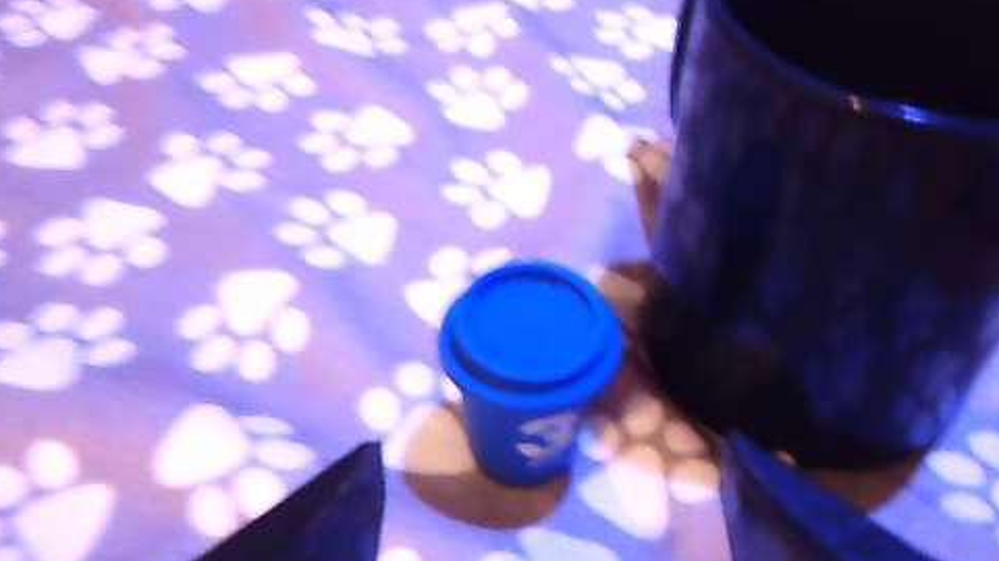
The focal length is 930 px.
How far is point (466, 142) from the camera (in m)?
0.288
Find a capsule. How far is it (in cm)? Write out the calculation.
Pixel: (530, 368)
Edge pixels: (461, 395), (624, 345)
Apparent span = √((624 - 461)² + (395 - 345)²) = 170 px
True span ≈ 3.3 cm
Distance = focal length × true span / apparent span = 930 × 3.3 / 170 = 18.1 cm
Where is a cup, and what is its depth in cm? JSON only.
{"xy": [889, 190], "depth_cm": 15.7}
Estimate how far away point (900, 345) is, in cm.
18.2
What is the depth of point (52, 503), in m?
0.196
